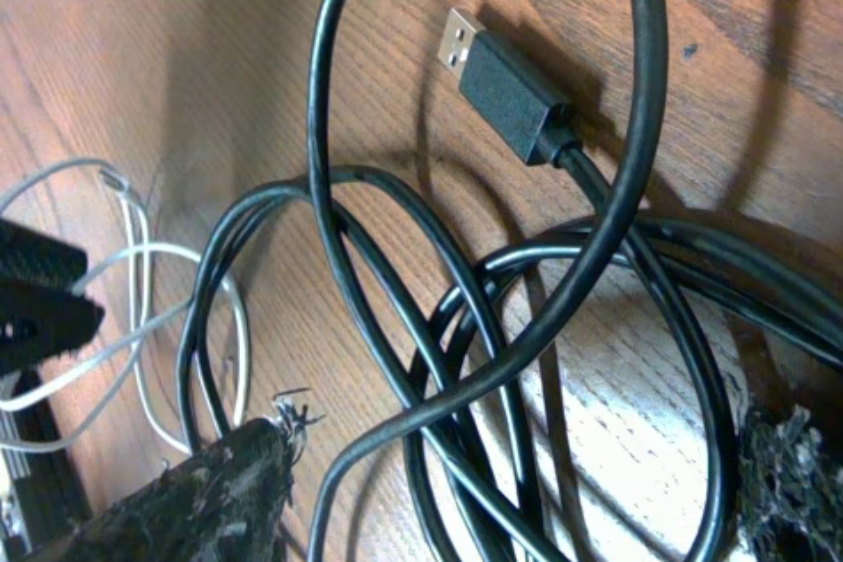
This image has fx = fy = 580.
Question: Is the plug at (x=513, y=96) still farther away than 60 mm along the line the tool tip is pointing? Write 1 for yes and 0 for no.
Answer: 0

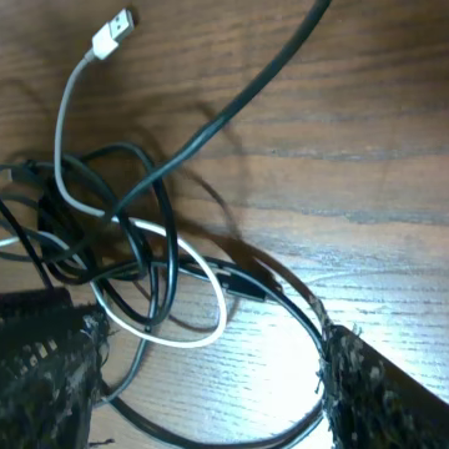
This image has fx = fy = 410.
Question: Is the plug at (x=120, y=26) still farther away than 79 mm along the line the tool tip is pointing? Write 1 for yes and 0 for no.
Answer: 1

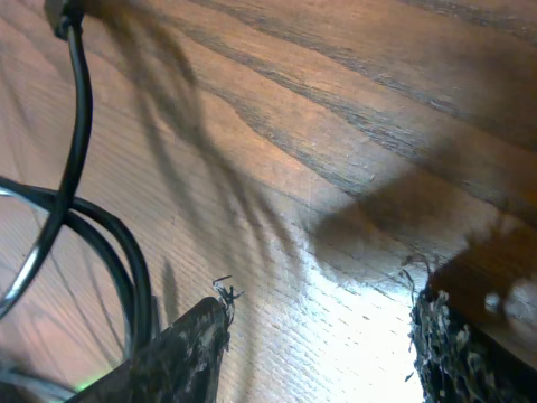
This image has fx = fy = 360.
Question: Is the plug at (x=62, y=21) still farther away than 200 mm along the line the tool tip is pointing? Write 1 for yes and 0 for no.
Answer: 0

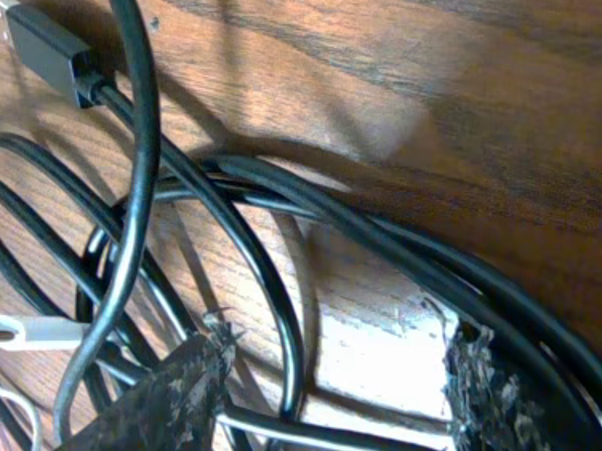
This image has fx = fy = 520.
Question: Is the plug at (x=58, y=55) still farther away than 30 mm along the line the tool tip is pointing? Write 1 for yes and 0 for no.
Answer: 1

